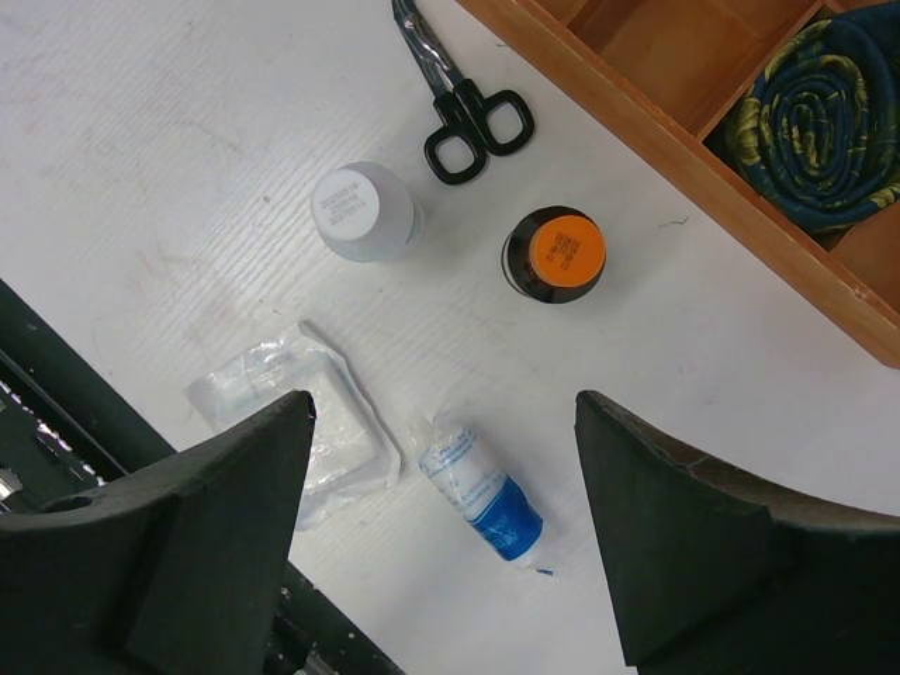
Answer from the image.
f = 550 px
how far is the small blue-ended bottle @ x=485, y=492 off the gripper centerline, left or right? 2.2 centimetres to the right.
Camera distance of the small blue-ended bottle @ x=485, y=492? Estimated at 30.0 centimetres.
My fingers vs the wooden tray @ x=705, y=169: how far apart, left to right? Probably 12.6 centimetres to the right.
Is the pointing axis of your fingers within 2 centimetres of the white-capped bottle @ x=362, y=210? Nope.
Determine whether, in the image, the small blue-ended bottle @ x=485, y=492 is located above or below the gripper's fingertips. In the image, the small blue-ended bottle @ x=485, y=492 is below the gripper's fingertips.
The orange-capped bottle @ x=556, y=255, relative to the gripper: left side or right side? The answer is right.
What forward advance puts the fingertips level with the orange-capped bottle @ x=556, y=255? Still 8.3 centimetres.
